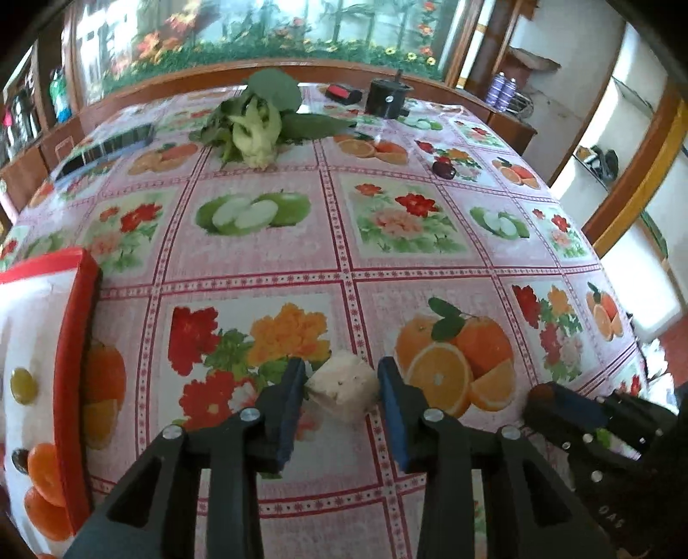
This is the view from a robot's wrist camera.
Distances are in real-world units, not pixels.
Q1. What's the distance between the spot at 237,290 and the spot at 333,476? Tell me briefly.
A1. Roughly 113 mm.

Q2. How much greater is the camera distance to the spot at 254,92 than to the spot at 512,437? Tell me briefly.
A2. About 161 mm.

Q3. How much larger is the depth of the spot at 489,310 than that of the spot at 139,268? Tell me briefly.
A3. Something like 27 mm.

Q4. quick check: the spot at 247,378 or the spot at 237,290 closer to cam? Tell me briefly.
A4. The spot at 247,378 is closer.

